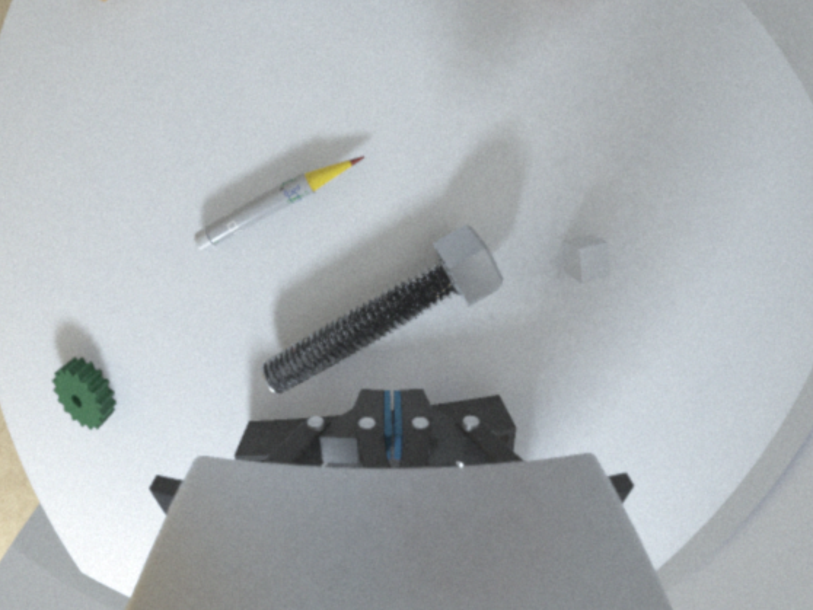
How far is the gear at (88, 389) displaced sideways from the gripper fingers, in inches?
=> Left: 7.9in
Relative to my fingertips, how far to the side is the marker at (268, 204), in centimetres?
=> Left: 5.5cm
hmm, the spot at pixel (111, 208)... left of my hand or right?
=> Left
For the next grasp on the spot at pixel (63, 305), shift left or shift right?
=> Left
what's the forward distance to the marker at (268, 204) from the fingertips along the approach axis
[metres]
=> About 0.060m
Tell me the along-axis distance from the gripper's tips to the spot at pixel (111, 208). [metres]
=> About 0.069m
